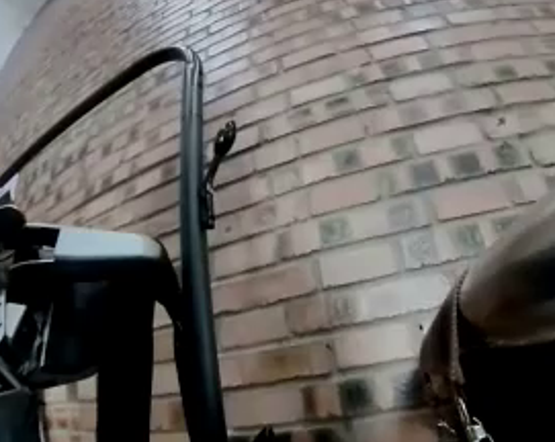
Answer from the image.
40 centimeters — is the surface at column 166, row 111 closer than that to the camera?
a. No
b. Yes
a
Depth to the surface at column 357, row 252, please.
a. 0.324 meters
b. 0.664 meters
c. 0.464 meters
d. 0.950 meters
c
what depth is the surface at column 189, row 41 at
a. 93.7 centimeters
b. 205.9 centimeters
a
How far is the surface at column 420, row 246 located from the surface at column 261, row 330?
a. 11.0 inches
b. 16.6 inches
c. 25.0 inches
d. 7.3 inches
a
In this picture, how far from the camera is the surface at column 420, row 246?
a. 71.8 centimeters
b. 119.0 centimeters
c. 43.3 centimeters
c
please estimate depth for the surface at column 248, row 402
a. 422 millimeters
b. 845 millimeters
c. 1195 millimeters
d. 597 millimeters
a
